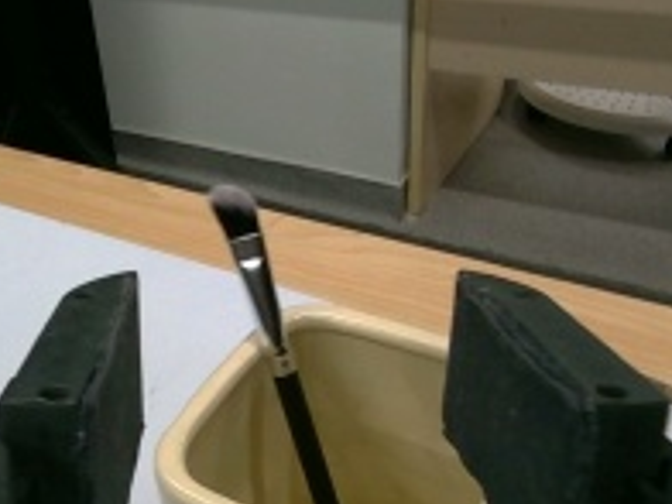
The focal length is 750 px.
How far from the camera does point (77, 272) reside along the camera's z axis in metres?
0.422

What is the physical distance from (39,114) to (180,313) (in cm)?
126.5

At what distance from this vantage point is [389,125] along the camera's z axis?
1.523 meters

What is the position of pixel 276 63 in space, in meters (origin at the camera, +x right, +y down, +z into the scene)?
(-0.126, -0.383, 1.531)

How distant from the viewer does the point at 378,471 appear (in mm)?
237

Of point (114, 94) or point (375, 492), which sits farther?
point (114, 94)

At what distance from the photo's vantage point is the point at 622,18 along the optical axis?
1279mm

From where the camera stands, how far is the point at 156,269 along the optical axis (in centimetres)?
42.3

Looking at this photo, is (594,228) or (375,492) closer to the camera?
(375,492)

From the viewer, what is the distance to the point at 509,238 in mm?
1544

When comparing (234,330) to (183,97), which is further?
(183,97)

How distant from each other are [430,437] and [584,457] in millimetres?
154

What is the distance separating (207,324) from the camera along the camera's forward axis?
38.1 centimetres

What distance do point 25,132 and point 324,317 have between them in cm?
147.4

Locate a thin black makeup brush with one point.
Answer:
(272,354)

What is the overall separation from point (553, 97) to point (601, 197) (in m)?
0.279

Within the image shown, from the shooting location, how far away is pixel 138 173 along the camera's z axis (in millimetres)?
1748

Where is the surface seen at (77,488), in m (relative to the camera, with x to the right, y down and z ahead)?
(-0.026, 0.023, 0.070)
